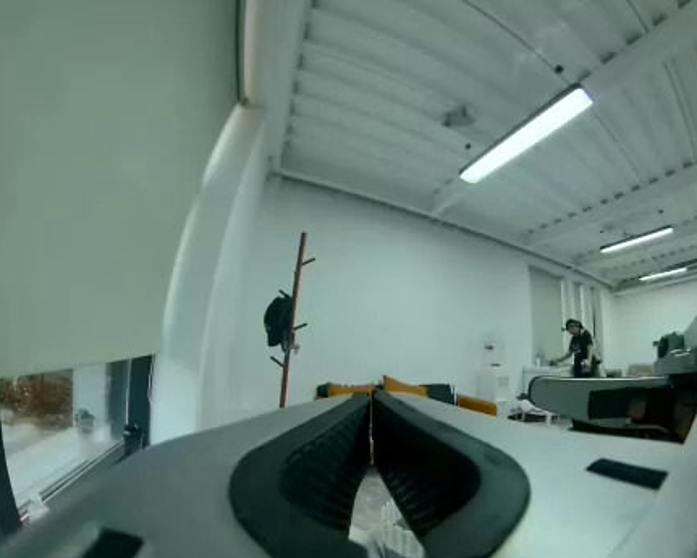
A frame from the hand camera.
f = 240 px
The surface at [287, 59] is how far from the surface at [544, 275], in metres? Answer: 4.696 metres.
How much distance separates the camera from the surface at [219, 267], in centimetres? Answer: 123.6 centimetres.
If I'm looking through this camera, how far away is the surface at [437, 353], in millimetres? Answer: 2642 millimetres.
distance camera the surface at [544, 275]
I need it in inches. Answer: 141.6 inches.
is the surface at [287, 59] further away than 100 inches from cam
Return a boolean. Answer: False
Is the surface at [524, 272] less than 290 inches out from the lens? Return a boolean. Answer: True
